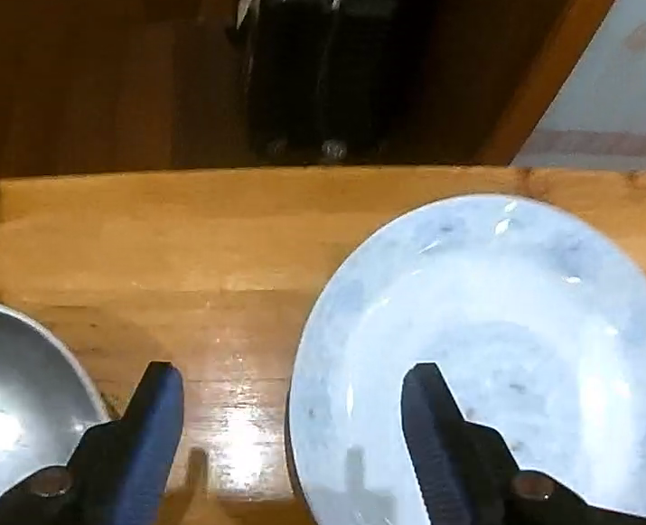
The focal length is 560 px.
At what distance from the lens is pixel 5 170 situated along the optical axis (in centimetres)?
97.5

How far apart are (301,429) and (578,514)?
0.402ft

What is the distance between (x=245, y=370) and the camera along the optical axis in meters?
0.219

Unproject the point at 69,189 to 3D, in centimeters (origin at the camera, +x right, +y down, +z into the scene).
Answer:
(-12.0, -3.4, 24.2)

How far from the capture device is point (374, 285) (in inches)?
8.57

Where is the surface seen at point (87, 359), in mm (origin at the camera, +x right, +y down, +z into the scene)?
(-96, 40, 211)

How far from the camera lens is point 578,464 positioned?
0.212 meters

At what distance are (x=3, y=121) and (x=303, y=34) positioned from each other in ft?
2.317

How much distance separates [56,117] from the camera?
103.8 cm

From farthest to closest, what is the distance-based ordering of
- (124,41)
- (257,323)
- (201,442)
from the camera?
1. (124,41)
2. (257,323)
3. (201,442)

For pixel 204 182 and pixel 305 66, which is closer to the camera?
pixel 204 182

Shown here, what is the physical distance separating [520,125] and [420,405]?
61.2 cm

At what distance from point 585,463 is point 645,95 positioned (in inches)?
24.33

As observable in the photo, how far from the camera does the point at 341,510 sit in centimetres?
17.7

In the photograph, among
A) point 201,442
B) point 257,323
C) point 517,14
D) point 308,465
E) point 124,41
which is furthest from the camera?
point 124,41

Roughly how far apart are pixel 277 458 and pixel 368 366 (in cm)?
5.0

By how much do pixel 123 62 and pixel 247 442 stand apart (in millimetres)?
1124

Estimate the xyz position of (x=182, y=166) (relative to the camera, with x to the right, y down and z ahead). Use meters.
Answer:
(-0.266, -0.182, 1.025)

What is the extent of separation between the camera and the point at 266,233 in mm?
246

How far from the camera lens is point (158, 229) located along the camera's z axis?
0.786ft

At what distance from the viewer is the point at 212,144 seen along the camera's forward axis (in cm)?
105.6

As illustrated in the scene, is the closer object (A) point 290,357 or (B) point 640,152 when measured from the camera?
(A) point 290,357

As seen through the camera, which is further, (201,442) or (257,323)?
(257,323)
